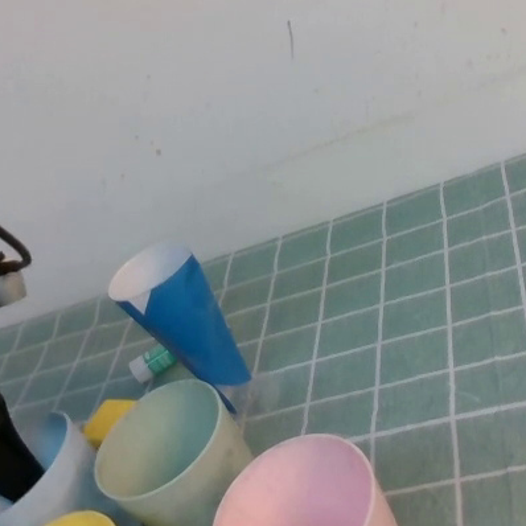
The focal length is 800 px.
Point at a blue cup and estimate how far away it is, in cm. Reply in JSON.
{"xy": [160, 287], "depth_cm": 46.8}
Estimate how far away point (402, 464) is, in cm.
45.3
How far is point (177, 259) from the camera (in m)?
0.496
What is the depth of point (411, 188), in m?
0.671
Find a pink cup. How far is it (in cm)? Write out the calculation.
Location: (304, 516)
Edges: (218, 508), (389, 508)
Size in pixels = 389 - 218 = 171 px
Physical size ≈ 7.8 cm
Depth = focal length * physical size / size in pixels = 800 * 7.8 / 171 = 36.5 cm
